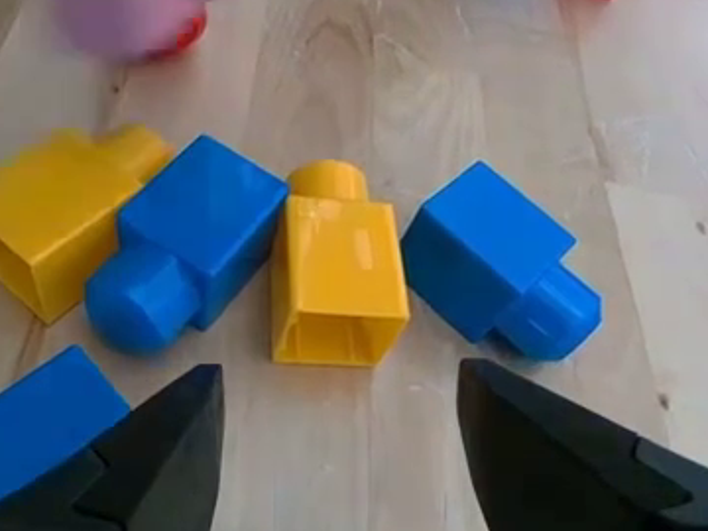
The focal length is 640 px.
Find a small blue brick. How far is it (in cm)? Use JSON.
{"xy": [38, 423], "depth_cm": 13.2}
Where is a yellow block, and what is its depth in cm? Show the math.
Pixel: (42, 205)
Opposite edges: (20, 154), (117, 244)
Size in the image = √((117 − 20)² + (244 − 154)²) = 132 px
Actual size ≈ 3.4 cm
Distance = focal length × actual size ÷ size in the image = 640 × 3.4 ÷ 132 = 16.5 cm
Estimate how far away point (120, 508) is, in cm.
6.2
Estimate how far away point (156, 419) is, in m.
0.083
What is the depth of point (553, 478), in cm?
7.4
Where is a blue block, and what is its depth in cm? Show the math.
Pixel: (488, 246)
Opposite edges: (427, 201), (579, 344)
Size in the image = √((579 − 427)² + (344 − 201)²) = 209 px
Actual size ≈ 5.9 cm
Distance = focal length × actual size ÷ size in the image = 640 × 5.9 ÷ 209 = 18.1 cm
